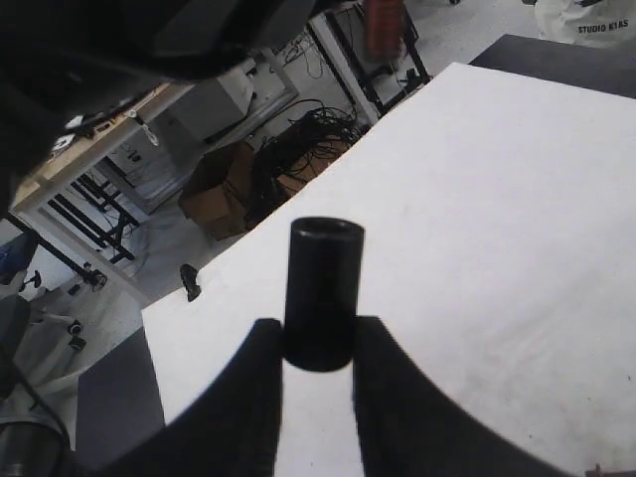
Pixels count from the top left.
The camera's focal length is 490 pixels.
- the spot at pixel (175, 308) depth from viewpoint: 68.4 centimeters
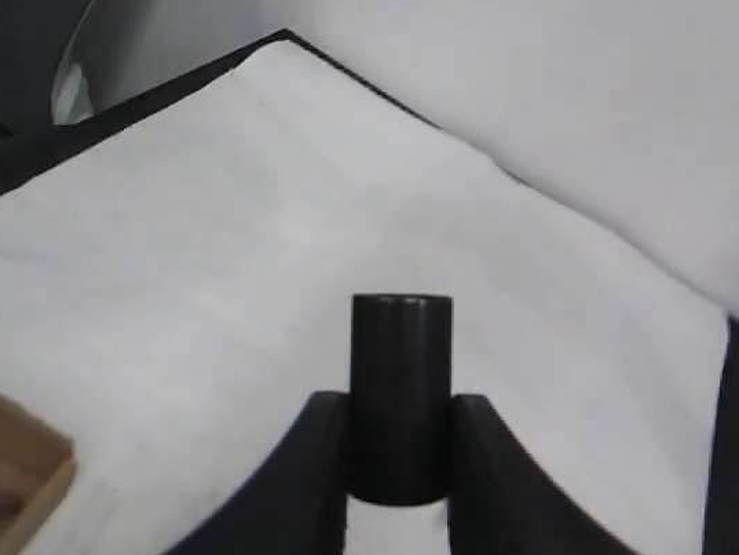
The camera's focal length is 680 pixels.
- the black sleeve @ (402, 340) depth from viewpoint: 10.9 centimeters
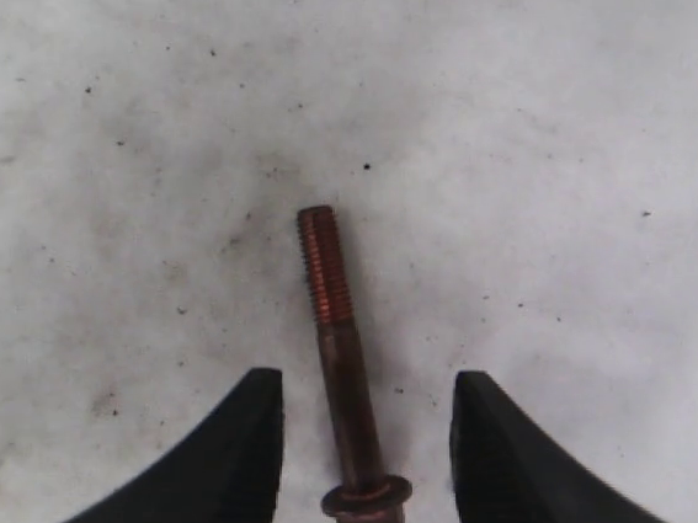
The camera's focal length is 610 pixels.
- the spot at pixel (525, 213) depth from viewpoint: 14.9 centimeters
